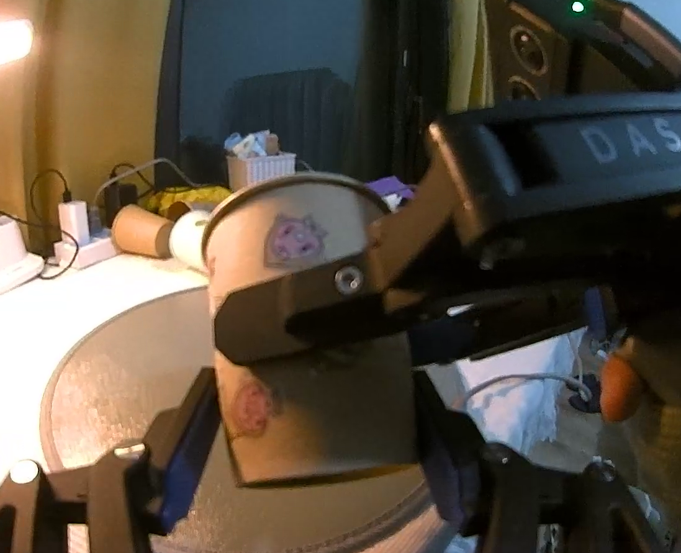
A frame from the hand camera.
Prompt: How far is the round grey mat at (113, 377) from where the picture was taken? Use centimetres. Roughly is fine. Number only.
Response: 23

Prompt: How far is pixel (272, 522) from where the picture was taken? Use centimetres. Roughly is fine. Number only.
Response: 15

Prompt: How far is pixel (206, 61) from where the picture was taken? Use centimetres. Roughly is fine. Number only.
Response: 63

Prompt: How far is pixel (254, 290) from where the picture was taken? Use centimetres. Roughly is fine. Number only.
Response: 8

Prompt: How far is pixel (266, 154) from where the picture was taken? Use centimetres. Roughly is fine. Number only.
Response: 64

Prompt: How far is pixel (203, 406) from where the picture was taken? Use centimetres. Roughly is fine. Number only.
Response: 9

